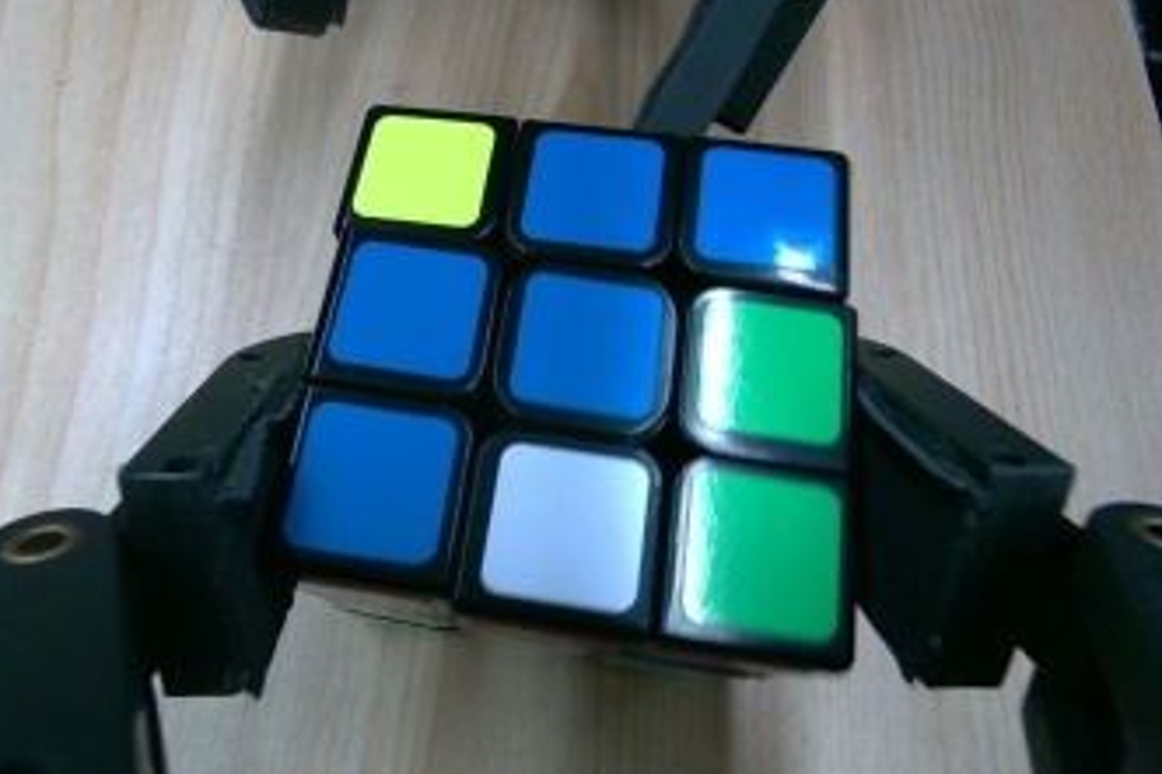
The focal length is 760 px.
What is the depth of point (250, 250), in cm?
15.0
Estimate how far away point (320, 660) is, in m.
0.122
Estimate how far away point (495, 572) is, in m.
0.067
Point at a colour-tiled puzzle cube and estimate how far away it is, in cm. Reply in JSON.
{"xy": [572, 457], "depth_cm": 7.0}
